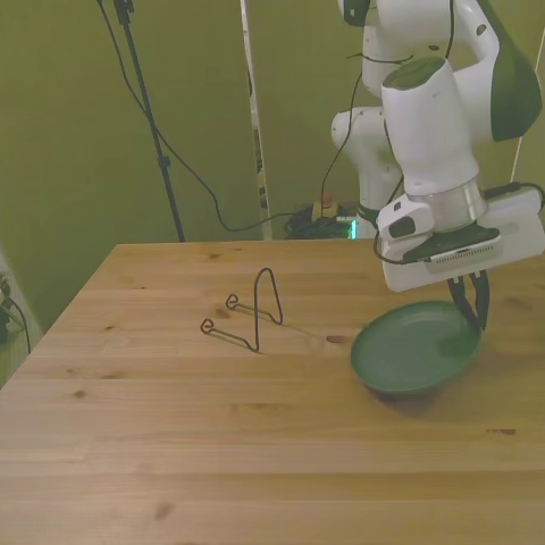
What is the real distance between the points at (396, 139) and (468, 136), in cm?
7.5
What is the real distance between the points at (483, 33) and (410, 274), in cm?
31.3
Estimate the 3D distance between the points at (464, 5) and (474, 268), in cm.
34.5
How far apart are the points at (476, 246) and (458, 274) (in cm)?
4.2
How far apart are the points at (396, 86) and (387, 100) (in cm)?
1.7
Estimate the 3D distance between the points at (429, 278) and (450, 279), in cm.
2.8
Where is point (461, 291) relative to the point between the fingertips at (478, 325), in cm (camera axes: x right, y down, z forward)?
-3.5, -4.9, -3.5
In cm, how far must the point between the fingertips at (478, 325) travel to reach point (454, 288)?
7.6
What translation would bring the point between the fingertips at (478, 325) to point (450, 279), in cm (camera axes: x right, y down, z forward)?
-5.2, -6.3, -4.1
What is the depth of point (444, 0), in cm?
59.0
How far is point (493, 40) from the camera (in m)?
0.537
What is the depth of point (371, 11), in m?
0.782
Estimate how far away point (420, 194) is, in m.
0.495
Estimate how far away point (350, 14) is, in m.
0.789
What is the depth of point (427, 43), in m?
0.660
